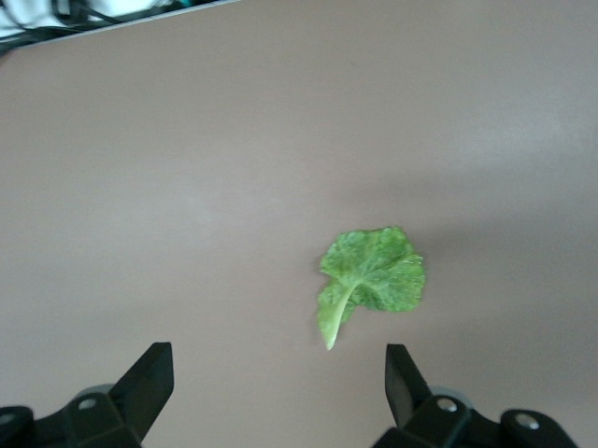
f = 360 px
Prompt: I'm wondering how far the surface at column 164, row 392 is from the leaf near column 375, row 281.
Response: 0.345 m

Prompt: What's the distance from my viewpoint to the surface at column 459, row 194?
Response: 0.460 m

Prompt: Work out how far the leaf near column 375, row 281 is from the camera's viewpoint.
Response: 0.455 m

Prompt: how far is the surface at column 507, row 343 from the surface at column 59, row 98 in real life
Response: 0.674 m

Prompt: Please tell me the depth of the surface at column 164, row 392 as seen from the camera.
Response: 0.143 m

